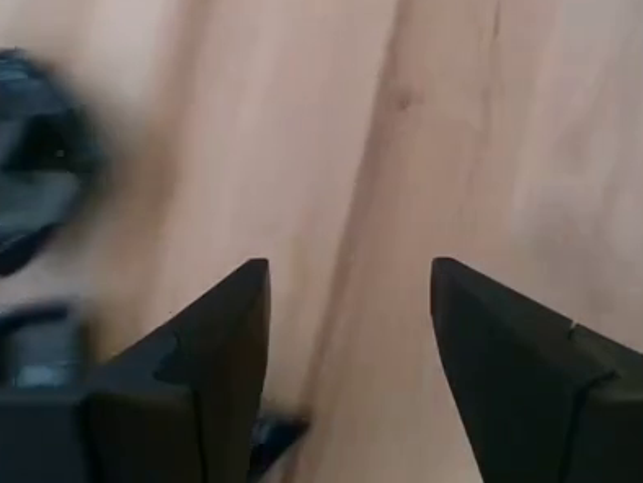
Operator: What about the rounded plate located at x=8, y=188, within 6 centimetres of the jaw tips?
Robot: nope
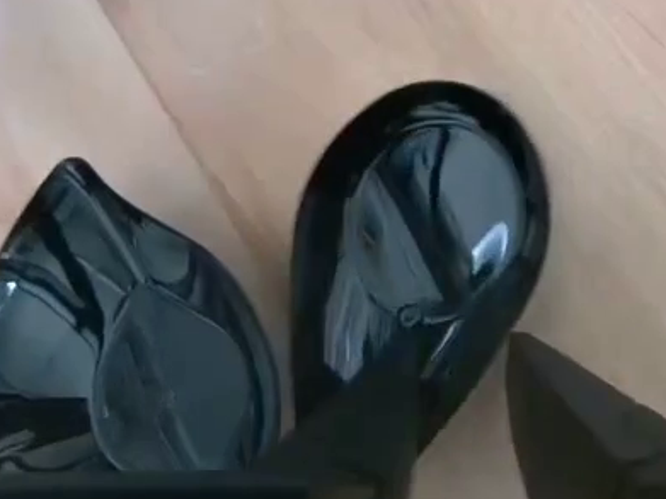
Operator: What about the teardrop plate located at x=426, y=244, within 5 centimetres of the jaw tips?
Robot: yep
